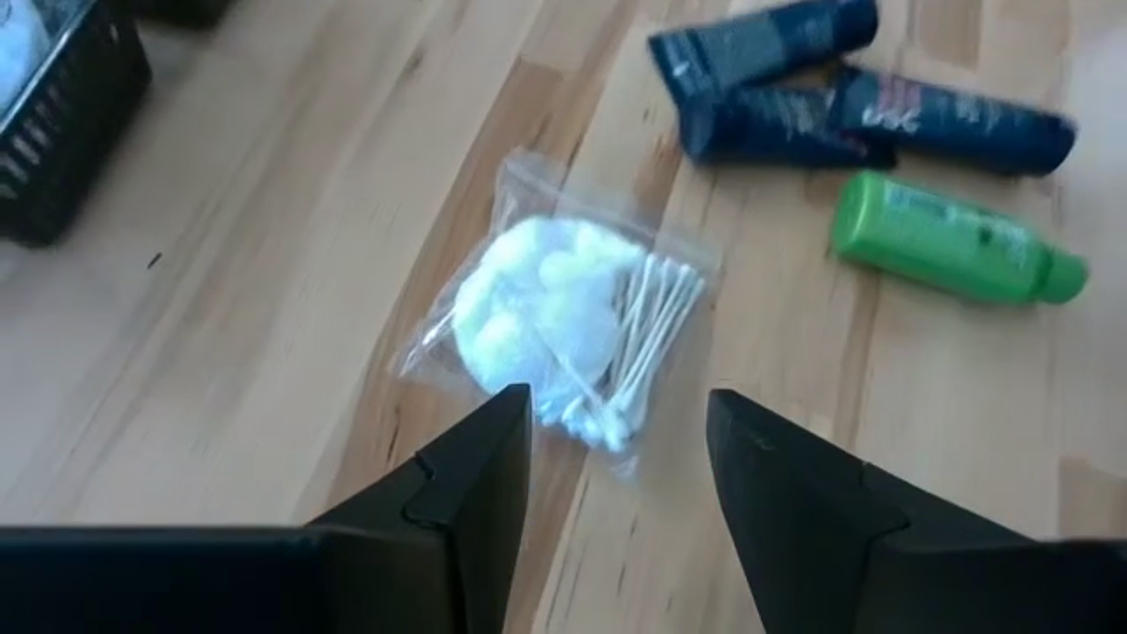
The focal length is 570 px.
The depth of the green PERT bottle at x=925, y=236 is 23cm.
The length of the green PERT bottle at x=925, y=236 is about 10cm.
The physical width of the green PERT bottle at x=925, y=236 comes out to 3cm.
